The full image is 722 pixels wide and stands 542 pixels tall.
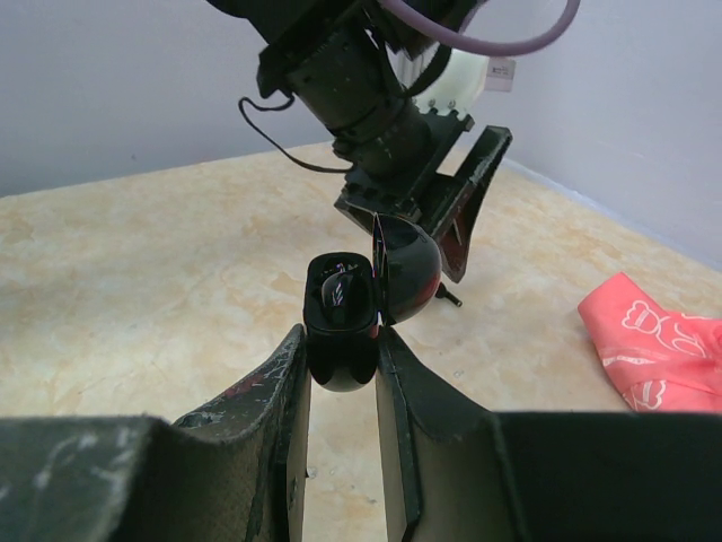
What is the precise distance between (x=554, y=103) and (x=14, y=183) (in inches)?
30.69

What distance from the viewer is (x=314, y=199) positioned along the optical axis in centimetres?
59.4

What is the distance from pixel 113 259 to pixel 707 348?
1.840ft

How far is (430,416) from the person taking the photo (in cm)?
7.6

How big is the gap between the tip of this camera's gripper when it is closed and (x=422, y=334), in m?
0.261

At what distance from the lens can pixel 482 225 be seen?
1.873 feet

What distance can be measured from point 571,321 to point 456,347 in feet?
0.426

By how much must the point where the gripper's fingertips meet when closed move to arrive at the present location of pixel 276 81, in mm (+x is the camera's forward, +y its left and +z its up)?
(103, 44, 131)

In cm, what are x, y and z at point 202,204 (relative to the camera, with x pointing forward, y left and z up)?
(56.0, 20.1, 8.8)

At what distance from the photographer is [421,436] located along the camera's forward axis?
0.199ft

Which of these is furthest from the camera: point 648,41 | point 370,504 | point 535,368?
point 648,41

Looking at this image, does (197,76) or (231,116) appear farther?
(231,116)

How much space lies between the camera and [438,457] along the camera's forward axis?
1.85 inches

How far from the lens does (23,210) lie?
0.518 m

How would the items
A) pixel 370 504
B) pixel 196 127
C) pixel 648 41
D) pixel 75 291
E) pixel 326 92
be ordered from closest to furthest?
pixel 326 92 < pixel 370 504 < pixel 75 291 < pixel 648 41 < pixel 196 127

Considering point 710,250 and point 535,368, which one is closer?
point 535,368

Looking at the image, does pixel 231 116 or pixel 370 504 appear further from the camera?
pixel 231 116

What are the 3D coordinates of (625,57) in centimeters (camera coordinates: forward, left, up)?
(55.5, -33.6, 27.6)

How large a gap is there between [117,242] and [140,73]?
28.4cm

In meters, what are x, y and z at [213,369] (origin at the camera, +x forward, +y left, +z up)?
(0.349, 0.117, -0.075)

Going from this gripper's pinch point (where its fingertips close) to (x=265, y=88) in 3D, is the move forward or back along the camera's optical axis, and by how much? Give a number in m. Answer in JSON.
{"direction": "forward", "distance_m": 0.107}

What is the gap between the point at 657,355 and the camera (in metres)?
0.345

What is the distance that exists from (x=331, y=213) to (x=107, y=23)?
1.249 feet

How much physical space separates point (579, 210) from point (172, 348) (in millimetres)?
559

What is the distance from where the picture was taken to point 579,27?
1.945 feet

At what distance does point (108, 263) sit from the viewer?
0.449 m

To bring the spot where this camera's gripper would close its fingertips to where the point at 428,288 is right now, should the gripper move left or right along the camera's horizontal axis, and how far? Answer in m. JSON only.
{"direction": "right", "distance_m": 0.021}
